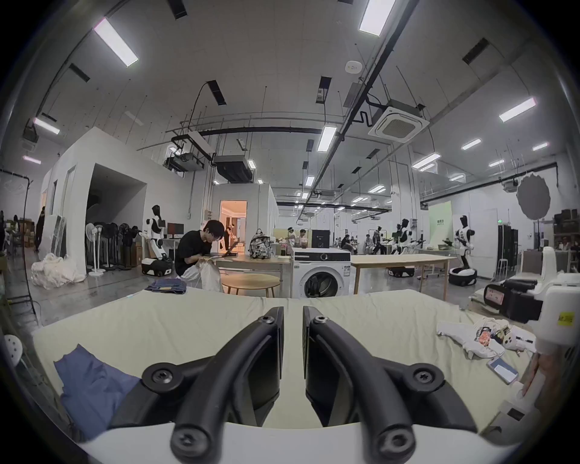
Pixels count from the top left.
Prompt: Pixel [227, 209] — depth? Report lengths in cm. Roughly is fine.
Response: 692 cm.

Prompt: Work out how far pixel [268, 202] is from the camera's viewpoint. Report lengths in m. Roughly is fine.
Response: 6.72 m.

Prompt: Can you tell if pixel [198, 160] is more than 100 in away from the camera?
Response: Yes.

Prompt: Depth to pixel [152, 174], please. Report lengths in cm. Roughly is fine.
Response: 391 cm.

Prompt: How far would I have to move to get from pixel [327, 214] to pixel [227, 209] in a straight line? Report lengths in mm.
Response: 4779 mm.

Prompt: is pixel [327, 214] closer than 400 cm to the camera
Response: No.

